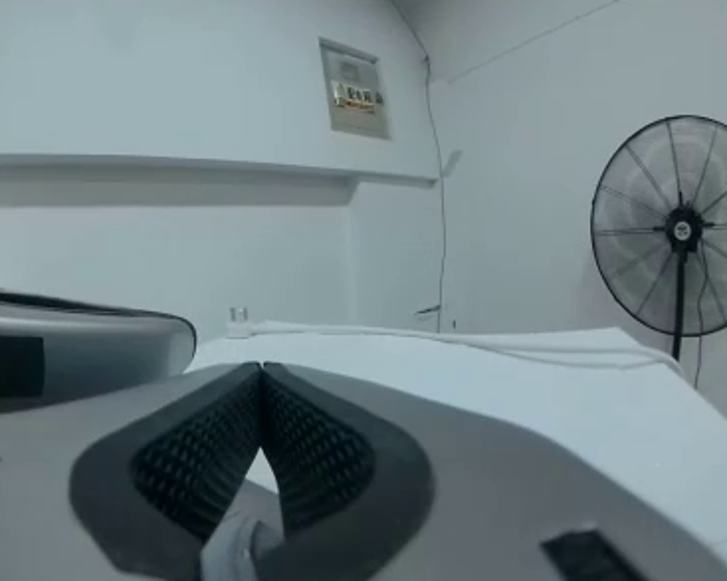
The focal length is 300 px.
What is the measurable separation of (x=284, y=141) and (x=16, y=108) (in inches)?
40.34

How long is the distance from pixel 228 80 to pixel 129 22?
18.51 inches

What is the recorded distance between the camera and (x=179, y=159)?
827mm

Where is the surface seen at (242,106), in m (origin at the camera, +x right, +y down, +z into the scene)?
(-0.443, -0.718, 0.951)

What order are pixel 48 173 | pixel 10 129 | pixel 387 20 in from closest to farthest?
pixel 10 129 → pixel 48 173 → pixel 387 20

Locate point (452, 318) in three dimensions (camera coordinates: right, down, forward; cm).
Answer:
(55.8, 17.9, 197.7)

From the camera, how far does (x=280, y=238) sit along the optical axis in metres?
1.272

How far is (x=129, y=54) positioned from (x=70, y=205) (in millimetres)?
610

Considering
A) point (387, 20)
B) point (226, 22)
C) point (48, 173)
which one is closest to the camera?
point (48, 173)

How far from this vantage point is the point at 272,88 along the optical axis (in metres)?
1.031

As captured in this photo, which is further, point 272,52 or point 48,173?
point 272,52

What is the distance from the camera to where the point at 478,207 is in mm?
1747

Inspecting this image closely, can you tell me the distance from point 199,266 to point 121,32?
98.1 cm

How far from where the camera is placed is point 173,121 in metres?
0.776

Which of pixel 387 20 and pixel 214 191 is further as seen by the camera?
pixel 387 20

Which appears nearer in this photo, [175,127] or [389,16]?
[175,127]

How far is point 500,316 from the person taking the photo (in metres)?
1.786

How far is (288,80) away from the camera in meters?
1.079

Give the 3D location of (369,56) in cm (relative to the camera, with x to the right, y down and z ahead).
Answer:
(11.9, -132.5, 143.8)

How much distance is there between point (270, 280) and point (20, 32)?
4.670 feet

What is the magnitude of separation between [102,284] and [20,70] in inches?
32.77

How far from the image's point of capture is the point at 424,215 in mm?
1810

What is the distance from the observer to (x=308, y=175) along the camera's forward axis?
133.5 centimetres
